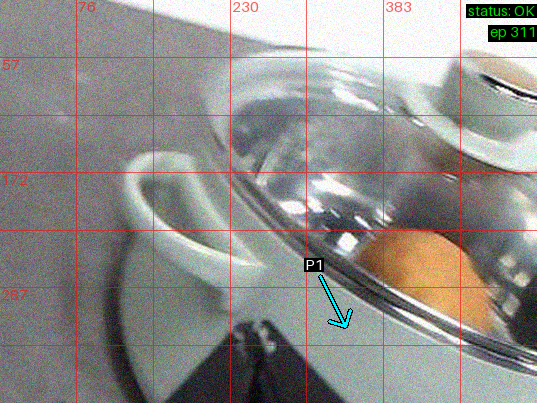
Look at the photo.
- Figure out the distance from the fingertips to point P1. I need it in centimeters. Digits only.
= 13.0
